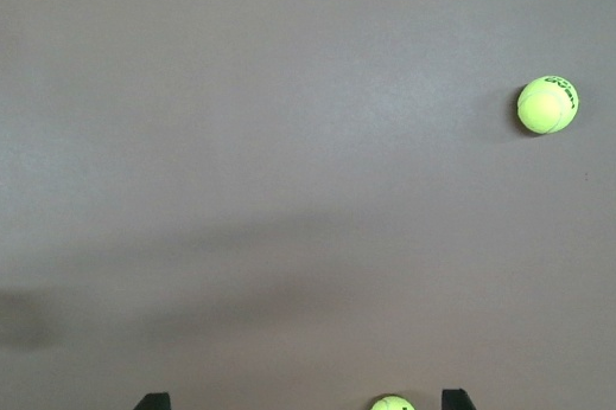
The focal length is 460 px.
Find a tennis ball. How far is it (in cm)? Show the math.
Position in the image: (546, 104)
Opposite edges: (528, 85), (567, 124)
Apparent span = √((567 - 528)² + (124 - 85)²) = 55 px
Real span ≈ 6.5 cm
Distance from the camera = focal length · real span / apparent span = 460 · 6.5 / 55 = 54.4 cm
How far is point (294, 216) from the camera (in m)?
0.61
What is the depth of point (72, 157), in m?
0.59
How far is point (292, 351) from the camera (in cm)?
63.9
